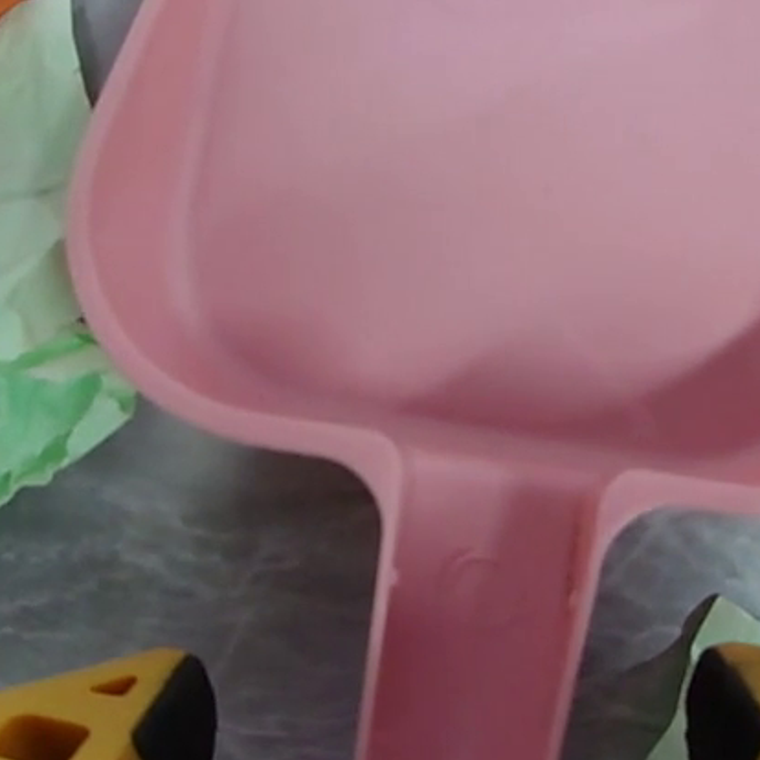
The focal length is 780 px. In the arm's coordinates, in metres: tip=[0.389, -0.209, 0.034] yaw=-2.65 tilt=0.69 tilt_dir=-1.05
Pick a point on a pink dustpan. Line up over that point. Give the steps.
Pink dustpan: at (513, 193)
Where the gripper would land: (478, 685)
Gap right in the picture: about 0.006 m
Gap up in the picture: about 0.075 m
Picture right, in the arm's axes = (cos(yaw), sin(yaw)) = (cos(-2.65), sin(-2.65)) = (-0.882, -0.472)
Picture up, in the arm's axes = (-sin(yaw), cos(yaw)) = (0.472, -0.882)
Move = gap right * picture right + gap up * picture up = 0.006 * (-0.882, -0.472) + 0.075 * (0.472, -0.882) = (0.030, -0.069) m
Target = tip + move = (0.389, -0.209) + (0.030, -0.069) = (0.419, -0.278) m
Length of the move = sqrt(0.030^2 + (-0.069)^2) = 0.075 m
Lined up before moving (within 0.02 m)? 0.075 >= 0.02, so no
